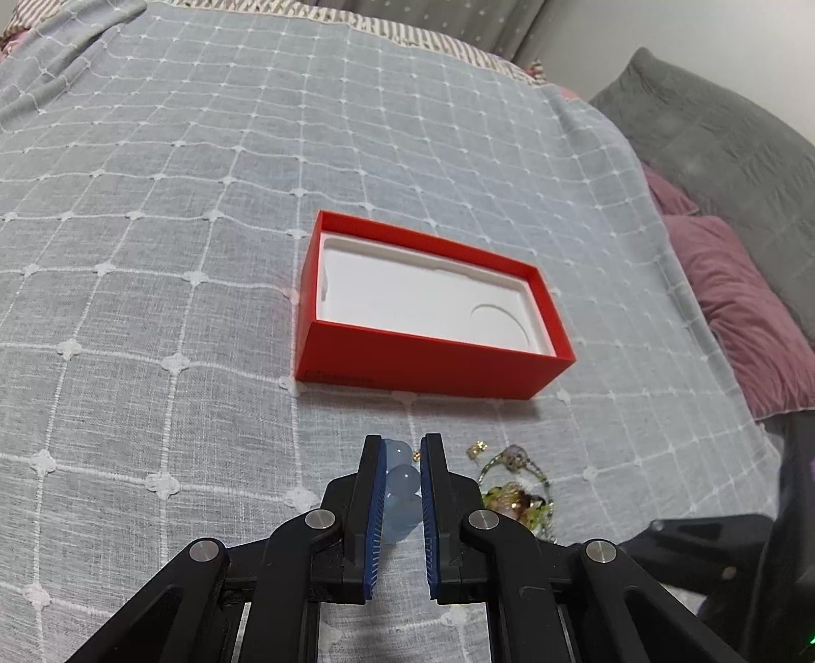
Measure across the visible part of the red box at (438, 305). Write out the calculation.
True span ≈ 11.0 cm
Edges: (431, 392), (445, 239)
Span in the image = sqrt((445 - 431)^2 + (392 - 239)^2) = 154 px
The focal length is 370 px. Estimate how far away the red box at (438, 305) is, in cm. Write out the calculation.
Distance from the camera = focal length * true span / span in the image = 370 * 11.0 / 154 = 26.4 cm
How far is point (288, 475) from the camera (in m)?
0.177
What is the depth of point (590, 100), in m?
1.287
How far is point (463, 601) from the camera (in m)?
0.068
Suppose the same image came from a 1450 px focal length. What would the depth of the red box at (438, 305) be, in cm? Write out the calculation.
Distance from the camera = focal length * true span / span in the image = 1450 * 11.0 / 154 = 103.6 cm
